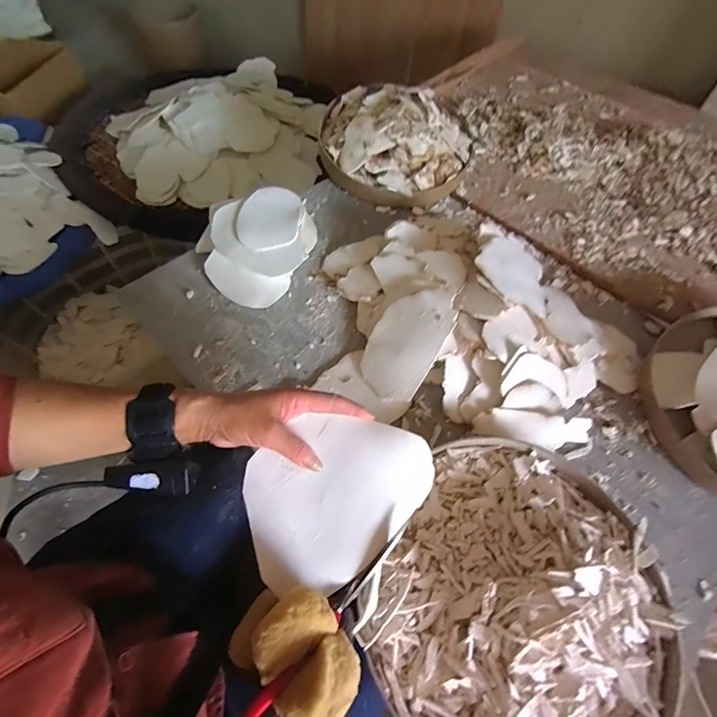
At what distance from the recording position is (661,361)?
1.777ft

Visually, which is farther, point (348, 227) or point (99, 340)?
point (99, 340)

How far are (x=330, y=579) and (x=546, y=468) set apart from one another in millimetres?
285

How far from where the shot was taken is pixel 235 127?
1109 mm

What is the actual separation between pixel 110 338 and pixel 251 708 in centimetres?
104.0

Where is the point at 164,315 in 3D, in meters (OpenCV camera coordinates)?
(-0.287, -0.064, 0.572)

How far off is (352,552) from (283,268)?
0.414 m

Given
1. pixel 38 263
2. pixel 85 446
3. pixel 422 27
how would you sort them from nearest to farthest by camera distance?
pixel 85 446 → pixel 38 263 → pixel 422 27

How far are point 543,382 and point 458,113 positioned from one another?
68.7cm

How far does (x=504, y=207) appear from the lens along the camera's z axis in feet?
2.431

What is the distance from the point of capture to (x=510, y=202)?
0.745 metres

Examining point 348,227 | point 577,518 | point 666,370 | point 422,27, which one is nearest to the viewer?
point 577,518

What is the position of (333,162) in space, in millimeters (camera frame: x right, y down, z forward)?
(-47, -370, 729)

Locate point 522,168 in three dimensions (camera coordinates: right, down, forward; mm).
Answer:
(336, -388, 792)

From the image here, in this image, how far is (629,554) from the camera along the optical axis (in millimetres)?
399

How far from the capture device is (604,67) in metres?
1.158

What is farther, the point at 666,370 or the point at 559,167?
the point at 559,167

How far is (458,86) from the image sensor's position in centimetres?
96.9

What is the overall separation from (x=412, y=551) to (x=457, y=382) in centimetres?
21.6

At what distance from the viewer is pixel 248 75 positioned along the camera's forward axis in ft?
4.549

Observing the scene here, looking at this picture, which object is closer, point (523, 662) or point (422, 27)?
point (523, 662)

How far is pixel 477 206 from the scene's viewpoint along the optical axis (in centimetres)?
74.6

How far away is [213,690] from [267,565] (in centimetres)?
15.7
